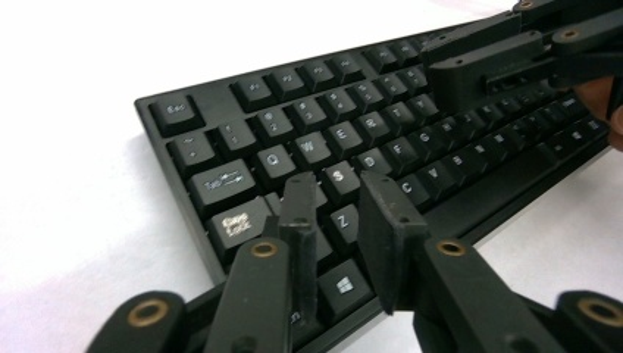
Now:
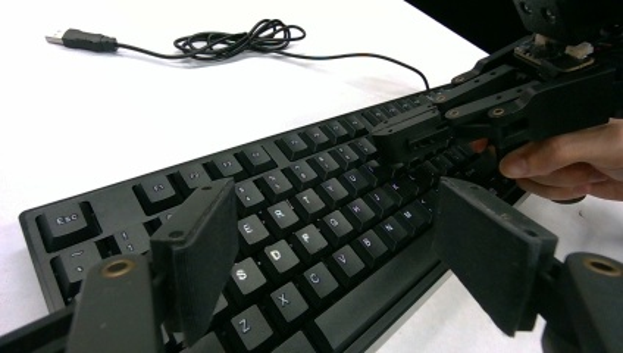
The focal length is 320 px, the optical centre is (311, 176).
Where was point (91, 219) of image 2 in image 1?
[197, 111]
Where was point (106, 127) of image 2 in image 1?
[192, 29]
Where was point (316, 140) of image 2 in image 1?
[405, 54]
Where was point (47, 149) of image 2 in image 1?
[142, 47]
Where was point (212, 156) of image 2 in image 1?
[303, 62]
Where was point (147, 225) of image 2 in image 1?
[247, 122]
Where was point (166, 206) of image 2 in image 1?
[264, 105]
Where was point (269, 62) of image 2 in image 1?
out of view
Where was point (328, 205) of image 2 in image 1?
[417, 121]
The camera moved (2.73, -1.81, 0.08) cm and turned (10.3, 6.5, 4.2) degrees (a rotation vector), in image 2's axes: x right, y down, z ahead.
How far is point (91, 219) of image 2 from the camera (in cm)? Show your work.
Same point in image 1: (197, 111)
Lens distortion: small
Corrected for the turn = (197, 111) rotated by (-10.3, -6.5, -4.2) degrees = (154, 178)
Disparity in x = 154 − 91 = 63 px
Pixels from centre = 154 − 311 = -157 px
Depth = (focal length × move right − pixels from centre × move ahead) / disparity = (320 × 2.73 − (-157) × 0.08) / 63 = (873.6 − (-12.56)) / 63 = 886.16 / 63 = 14.1 cm
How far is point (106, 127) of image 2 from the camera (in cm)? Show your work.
Same point in image 1: (192, 29)
Lens distortion: small
Corrected for the turn = (192, 29) rotated by (-10.3, -6.5, -4.2) degrees = (149, 99)
Disparity in x = 149 − 106 = 43 px
Pixels from centre = 149 − 311 = -162 px
Depth = (focal length × move right − pixels from centre × move ahead) / disparity = (320 × 2.73 − (-162) × 0.08) / 43 = (873.6 − (-12.96)) / 43 = 886.56 / 43 = 20.6 cm
